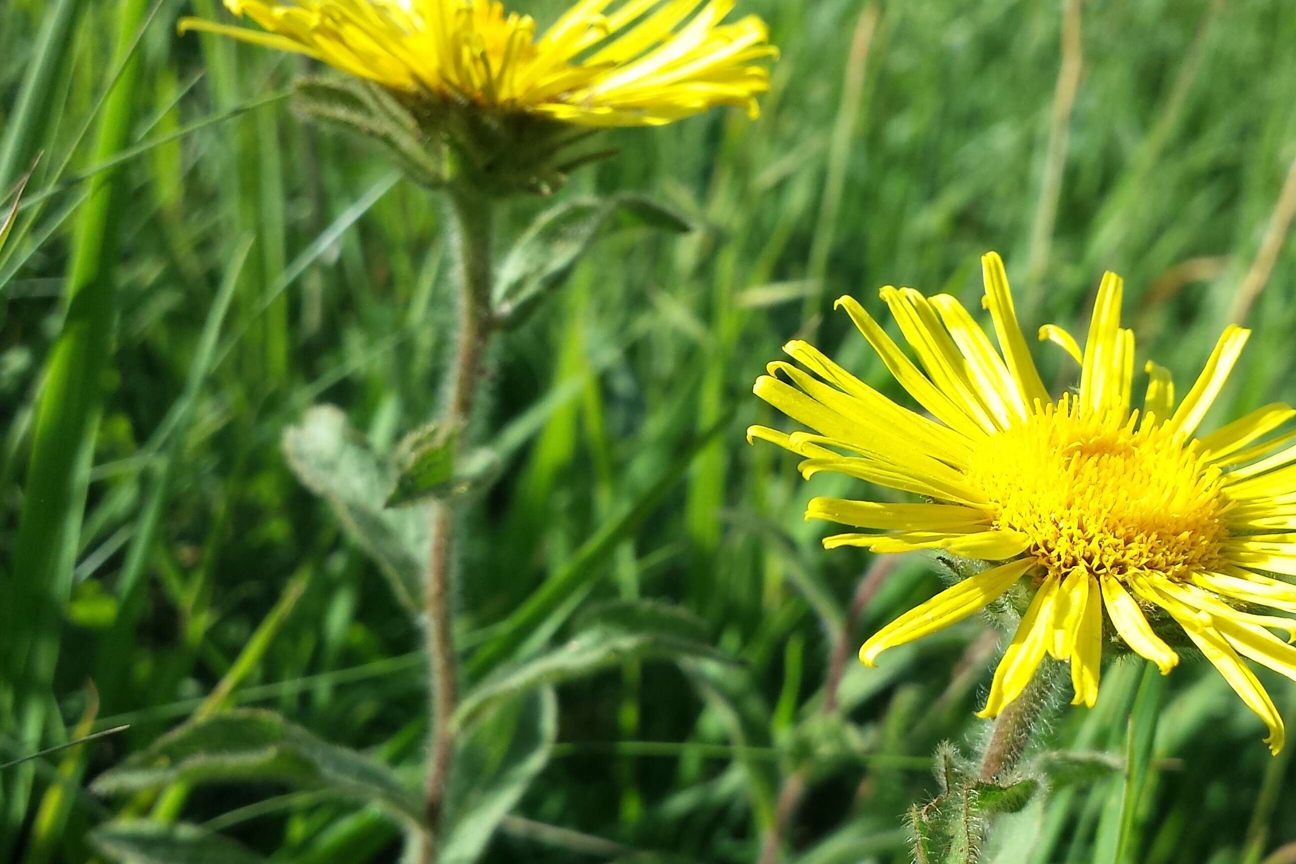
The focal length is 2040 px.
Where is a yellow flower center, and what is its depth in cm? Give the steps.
Pixel: (1104, 492)
Edge pixels: (974, 457), (1225, 528)
Size in pixels = √((1225 − 974)² + (528 − 457)²) = 261 px
Real size ≈ 1.7 cm
Depth = focal length × real size ÷ size in pixels = 2040 × 1.7 ÷ 261 = 13.3 cm
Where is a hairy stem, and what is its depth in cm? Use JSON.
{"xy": [432, 792], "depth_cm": 16.3}
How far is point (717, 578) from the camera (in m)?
0.219
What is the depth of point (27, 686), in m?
0.173
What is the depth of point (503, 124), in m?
0.151
